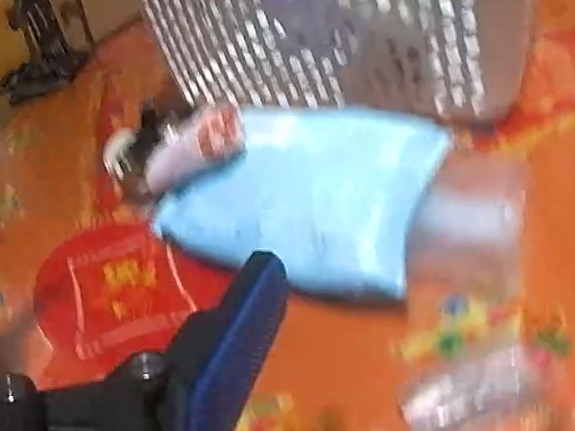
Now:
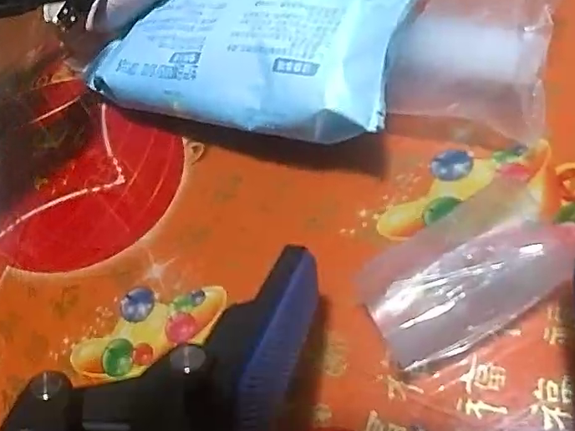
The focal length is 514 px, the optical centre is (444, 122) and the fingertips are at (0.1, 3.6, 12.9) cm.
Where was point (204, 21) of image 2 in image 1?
[262, 199]
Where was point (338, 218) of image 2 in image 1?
[374, 350]
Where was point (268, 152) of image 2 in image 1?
[321, 302]
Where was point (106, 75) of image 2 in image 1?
[177, 233]
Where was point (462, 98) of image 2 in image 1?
[461, 259]
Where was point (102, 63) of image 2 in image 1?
[164, 217]
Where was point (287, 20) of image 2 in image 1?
[328, 203]
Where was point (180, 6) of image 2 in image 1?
[236, 181]
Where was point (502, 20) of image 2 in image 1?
[490, 201]
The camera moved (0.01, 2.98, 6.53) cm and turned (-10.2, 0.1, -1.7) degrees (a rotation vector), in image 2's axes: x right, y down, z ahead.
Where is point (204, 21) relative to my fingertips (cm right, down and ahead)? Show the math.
Match in image 1: (262, 199)
Lens distortion: too large to triangulate
Depth: about 17.9 cm
Right of the camera: about -9.2 cm
Down from the camera: about -3.9 cm
Offset = (right, down, depth) - fingertips = (-9.2, -3.9, 17.9) - (0.1, 3.6, 12.9) = (-9.3, -7.5, 5.0) cm
Is that point where the fingertips would close? no
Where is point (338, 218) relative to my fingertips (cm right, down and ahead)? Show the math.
Match in image 1: (374, 350)
Lens distortion: too large to triangulate
Depth: about 16.1 cm
Right of the camera = (x - centre x) * depth / focal length = (338 - 444) * 16.1 / 514 = -3.3 cm
Down from the camera = (y - centre y) * depth / focal length = (218 - 122) * 16.1 / 514 = 3.0 cm
Offset = (right, down, depth) - fingertips = (-3.3, 3.0, 16.1) - (0.1, 3.6, 12.9) = (-3.4, -0.6, 3.2) cm
Is that point where the fingertips would close? no
